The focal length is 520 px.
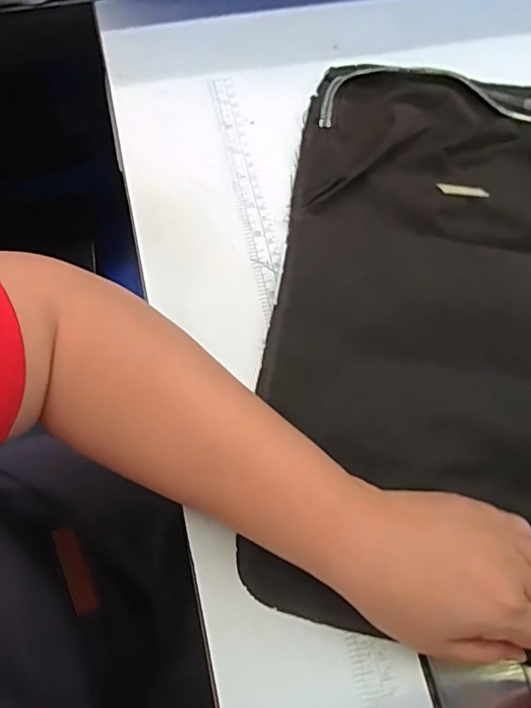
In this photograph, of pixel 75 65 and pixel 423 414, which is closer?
pixel 423 414

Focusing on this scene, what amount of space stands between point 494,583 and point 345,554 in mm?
73

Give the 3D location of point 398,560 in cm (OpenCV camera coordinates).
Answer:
(6.5, 11.0, 27.1)

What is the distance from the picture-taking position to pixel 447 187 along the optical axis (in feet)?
1.365

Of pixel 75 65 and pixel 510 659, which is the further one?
pixel 75 65

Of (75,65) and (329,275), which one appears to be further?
(75,65)

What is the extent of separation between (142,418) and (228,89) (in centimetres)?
30.3

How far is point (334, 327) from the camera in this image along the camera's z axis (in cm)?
36.1

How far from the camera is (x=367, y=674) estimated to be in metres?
0.293

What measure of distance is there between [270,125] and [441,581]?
0.351 meters

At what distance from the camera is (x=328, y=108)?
43.2cm

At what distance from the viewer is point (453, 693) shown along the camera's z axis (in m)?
0.295

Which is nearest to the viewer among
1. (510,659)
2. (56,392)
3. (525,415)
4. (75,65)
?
(56,392)

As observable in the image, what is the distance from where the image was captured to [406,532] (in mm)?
278

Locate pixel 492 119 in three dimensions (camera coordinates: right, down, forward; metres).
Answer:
(0.171, -0.179, 0.443)

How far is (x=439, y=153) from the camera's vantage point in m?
0.425

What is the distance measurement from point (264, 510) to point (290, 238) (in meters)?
0.202

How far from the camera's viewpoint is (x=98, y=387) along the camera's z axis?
0.878 ft

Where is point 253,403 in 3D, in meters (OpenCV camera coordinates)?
(-0.011, 0.031, 0.294)

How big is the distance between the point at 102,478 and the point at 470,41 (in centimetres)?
50.6

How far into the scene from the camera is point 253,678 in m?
0.289

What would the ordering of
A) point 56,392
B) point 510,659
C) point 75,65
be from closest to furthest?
point 56,392
point 510,659
point 75,65

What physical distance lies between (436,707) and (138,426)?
0.758 feet
